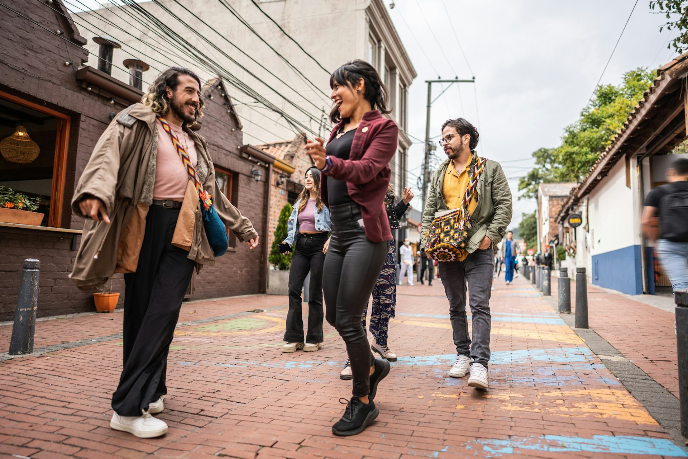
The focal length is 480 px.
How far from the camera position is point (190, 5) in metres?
21.8

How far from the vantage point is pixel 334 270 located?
2.74 metres

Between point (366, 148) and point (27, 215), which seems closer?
point (366, 148)

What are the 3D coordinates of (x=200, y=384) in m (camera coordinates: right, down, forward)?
(-1.08, 1.16, 3.59)

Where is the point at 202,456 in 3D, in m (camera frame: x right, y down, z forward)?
(-0.68, 1.09, 2.29)

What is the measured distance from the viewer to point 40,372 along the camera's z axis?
378cm

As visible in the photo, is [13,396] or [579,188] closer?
[13,396]

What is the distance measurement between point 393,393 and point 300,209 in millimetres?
2343

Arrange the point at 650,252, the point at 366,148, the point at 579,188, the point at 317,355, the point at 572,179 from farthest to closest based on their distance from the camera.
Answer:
1. the point at 572,179
2. the point at 579,188
3. the point at 650,252
4. the point at 317,355
5. the point at 366,148

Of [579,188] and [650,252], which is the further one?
[579,188]

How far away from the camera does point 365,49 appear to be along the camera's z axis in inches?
842

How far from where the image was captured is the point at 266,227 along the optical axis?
12.8m

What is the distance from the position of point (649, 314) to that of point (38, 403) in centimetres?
867

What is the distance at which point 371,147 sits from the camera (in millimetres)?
2607

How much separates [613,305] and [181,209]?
967 centimetres

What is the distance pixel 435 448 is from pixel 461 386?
4.15 feet

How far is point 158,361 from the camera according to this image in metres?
2.68

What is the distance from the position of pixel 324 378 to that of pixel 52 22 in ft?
21.8

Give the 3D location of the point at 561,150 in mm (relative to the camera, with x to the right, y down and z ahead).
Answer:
(12476, -4508, 27359)

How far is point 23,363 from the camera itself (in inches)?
159

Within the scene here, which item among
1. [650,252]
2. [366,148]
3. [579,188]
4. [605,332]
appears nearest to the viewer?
[366,148]

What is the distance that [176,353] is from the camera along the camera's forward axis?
4.68 meters

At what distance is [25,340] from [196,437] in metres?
2.71
